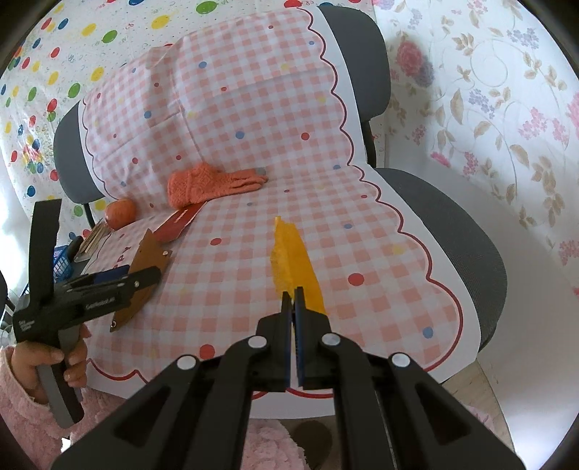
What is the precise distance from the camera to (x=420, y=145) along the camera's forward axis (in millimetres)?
504

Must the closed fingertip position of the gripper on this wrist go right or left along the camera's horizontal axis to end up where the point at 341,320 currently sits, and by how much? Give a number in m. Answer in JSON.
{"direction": "right", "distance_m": 0.042}

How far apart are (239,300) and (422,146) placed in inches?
23.93

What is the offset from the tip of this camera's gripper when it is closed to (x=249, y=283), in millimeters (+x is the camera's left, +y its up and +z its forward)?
(40, -3, 87)

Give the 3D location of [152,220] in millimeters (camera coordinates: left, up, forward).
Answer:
(256, 44, 363)

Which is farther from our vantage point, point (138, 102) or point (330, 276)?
point (138, 102)

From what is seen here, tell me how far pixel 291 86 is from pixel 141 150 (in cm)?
30.3

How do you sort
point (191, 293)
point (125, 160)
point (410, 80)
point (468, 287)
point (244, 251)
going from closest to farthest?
1. point (468, 287)
2. point (191, 293)
3. point (244, 251)
4. point (125, 160)
5. point (410, 80)

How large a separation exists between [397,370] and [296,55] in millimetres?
429

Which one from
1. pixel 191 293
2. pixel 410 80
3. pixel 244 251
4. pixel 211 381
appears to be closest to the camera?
pixel 211 381

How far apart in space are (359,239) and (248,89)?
0.31 metres

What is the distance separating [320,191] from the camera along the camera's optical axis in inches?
13.27

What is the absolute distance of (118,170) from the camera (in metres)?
0.36

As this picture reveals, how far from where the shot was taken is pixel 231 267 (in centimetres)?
23.6

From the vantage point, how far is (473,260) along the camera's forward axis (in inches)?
6.91

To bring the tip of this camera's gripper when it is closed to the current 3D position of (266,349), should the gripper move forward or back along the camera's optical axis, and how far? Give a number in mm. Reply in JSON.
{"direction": "back", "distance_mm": 56}

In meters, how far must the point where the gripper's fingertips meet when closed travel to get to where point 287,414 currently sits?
0.09

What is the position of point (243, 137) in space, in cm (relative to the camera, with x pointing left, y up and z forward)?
(8.1, 19.0, 36.3)

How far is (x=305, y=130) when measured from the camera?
0.36m

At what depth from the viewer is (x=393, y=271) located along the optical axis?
0.20m

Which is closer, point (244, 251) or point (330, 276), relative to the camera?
point (330, 276)

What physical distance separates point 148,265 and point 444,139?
645 millimetres

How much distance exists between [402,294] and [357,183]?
0.21 m

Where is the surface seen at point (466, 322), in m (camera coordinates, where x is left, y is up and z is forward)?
(-0.152, -0.067, 0.137)

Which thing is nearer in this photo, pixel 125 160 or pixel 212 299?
pixel 212 299

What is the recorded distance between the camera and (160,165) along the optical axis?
360 mm

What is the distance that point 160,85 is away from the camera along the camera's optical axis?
0.28m
